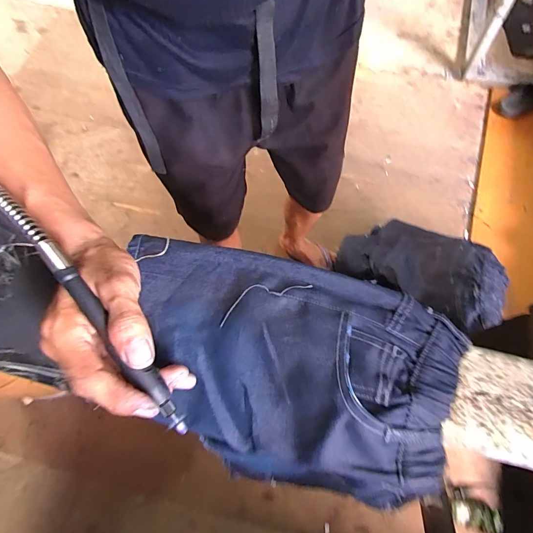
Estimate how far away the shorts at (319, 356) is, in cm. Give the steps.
Edges: (133, 258), (467, 340)
Actual size ≈ 30.8 cm
Size in pixels = √((467 − 133)² + (340 − 258)²) = 344 px
Focal length ≈ 340 px
Distance from the camera = focal length × actual size / size in pixels = 340 × 30.8 / 344 = 30.4 cm
